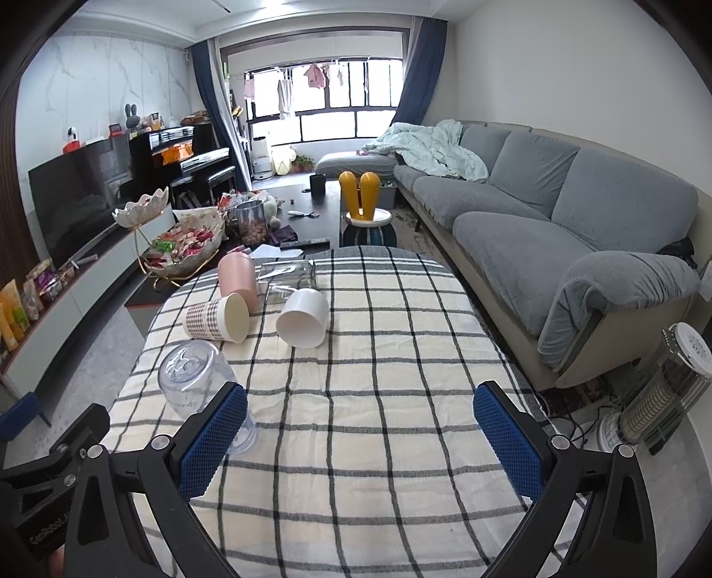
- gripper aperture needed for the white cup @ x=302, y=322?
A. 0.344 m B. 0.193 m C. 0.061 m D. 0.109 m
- C.
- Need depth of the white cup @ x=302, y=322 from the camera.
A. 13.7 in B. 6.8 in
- A.
